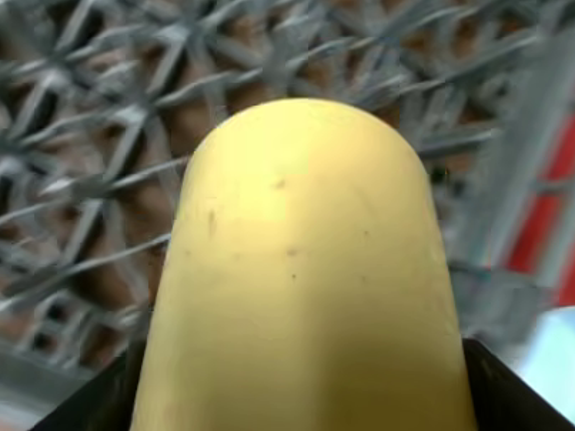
<question>Point to the small yellow cup.</question>
<answer>(301, 274)</answer>
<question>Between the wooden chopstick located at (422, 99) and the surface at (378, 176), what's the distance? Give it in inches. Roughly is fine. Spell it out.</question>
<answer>not in frame</answer>
